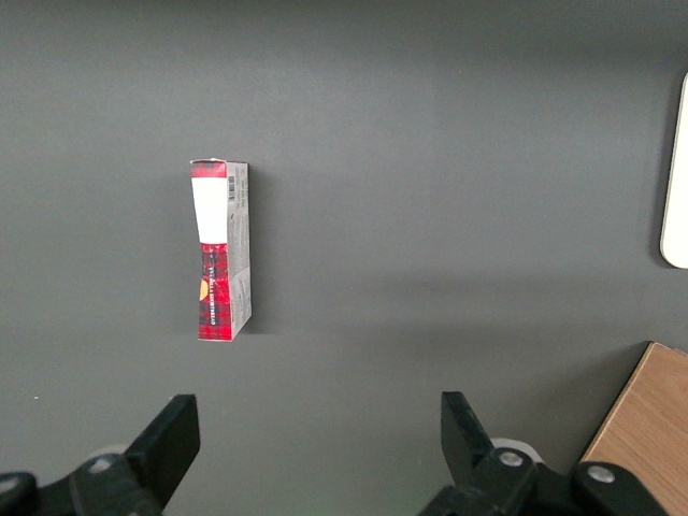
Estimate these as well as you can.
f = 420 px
Tell me the distance from the camera to the surface at <70, 378>. Answer in m. Tell me briefly.
0.586 m from the camera.
Find the real distance, not the image one, between the surface at <658, 140> and the surface at <294, 431>. Answer in m. Tell me briefly.
They're about 0.625 m apart.
Estimate depth: the surface at <509, 112>. Answer in m. Tell me briefly.
Somewhere near 0.514 m.
Going by depth from the camera, is the surface at <169, 46> the nearer one relative to the surface at <294, 431>?
Yes
The surface at <270, 383> is how far from the camera? Answer in m. Tell me briefly.
Its depth is about 0.591 m.
Looking at this photo, what's the depth of the surface at <397, 146>? Answer in m. Tell me briefly.
Roughly 0.523 m.
